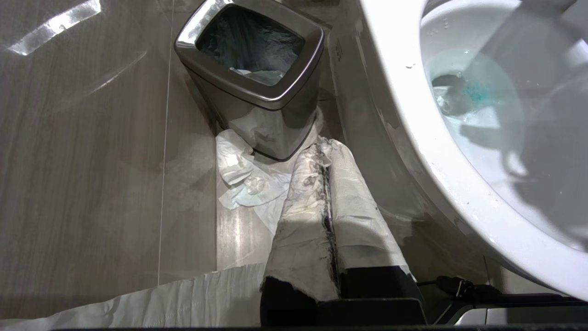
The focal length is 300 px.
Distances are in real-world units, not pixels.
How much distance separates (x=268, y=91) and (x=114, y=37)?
218 millimetres

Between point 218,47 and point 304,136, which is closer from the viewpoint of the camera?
point 218,47

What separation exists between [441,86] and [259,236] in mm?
503

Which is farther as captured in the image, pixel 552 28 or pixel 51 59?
pixel 552 28

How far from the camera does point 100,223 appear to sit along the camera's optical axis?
1.057 feet

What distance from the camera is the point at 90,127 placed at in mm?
318

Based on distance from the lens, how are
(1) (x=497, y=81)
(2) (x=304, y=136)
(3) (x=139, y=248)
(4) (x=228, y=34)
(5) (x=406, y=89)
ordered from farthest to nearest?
(2) (x=304, y=136) > (4) (x=228, y=34) > (1) (x=497, y=81) > (3) (x=139, y=248) > (5) (x=406, y=89)

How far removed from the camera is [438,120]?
326 millimetres

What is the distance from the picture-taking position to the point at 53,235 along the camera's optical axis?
260 mm

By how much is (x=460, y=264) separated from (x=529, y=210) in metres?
0.33

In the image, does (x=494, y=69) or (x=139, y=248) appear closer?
(x=139, y=248)

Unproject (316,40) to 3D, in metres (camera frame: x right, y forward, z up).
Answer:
(0.040, 0.508, 0.224)

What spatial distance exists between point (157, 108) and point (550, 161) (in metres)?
0.60

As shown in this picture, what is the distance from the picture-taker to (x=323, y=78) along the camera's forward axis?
85.4 centimetres

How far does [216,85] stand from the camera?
513 mm

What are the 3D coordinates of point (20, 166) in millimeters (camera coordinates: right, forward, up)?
(-213, 235, 5)

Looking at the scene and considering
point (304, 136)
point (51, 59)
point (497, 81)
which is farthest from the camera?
point (304, 136)

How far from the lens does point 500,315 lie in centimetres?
43.5

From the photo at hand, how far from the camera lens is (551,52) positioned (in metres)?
0.46

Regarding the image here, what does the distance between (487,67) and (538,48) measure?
71mm

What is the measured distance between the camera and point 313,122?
2.625ft

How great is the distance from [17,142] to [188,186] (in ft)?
1.16

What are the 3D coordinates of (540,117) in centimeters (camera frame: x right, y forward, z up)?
(39.3, 47.1, 8.7)
